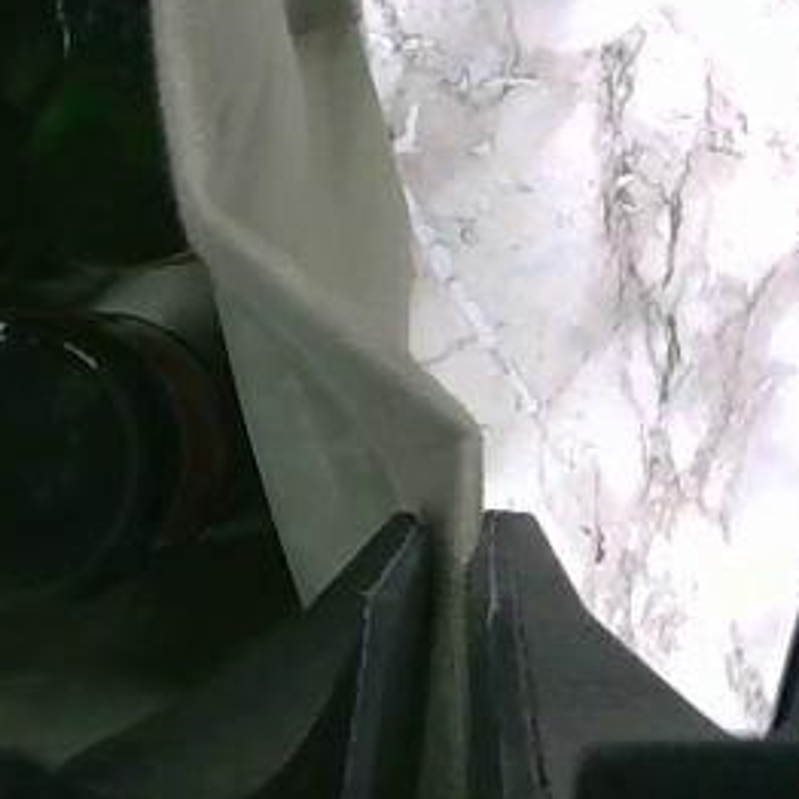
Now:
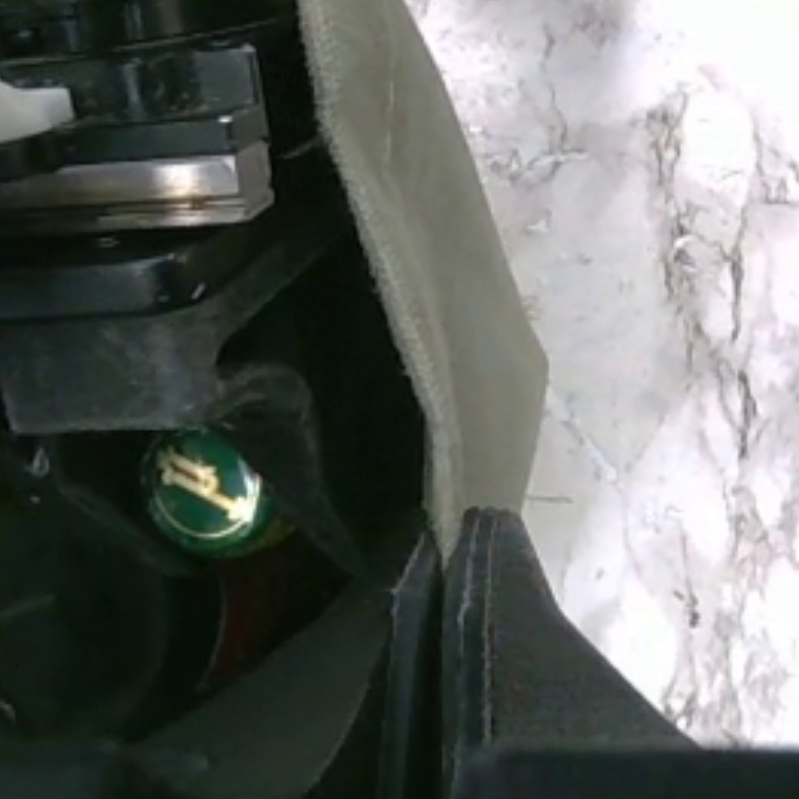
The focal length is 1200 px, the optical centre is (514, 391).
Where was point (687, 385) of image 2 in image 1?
[615, 325]
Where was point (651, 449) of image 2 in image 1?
[573, 385]
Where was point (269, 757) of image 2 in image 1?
on the gripper
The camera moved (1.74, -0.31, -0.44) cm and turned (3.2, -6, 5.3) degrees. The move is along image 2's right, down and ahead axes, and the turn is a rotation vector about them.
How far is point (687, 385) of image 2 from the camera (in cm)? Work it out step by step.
In image 1: (615, 325)
Lens distortion: small
Without the rotation = (615, 325) rotated by (-3.2, 6, -5.3) degrees = (739, 377)
Shift in x = 739 - 687 = 52 px
Pixels from centre = 739 - 514 = 225 px
Depth = (focal length × move right - pixels from centre × move ahead) / shift = (1200 × 1.74 - 225 × (-0.44)) / 52 = (2088 - (-99)) / 52 = 2187 / 52 = 42.1 cm
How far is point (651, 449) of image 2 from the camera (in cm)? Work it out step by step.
In image 1: (573, 385)
Lens distortion: small
Without the rotation = (573, 385) rotated by (-3.2, 6, -5.3) degrees = (702, 441)
Shift in x = 702 - 651 = 51 px
Pixels from centre = 702 - 514 = 188 px
Depth = (focal length × move right - pixels from centre × move ahead) / shift = (1200 × 1.74 - 188 × (-0.44)) / 51 = (2088 - (-82.72)) / 51 = 2170.72 / 51 = 42.6 cm
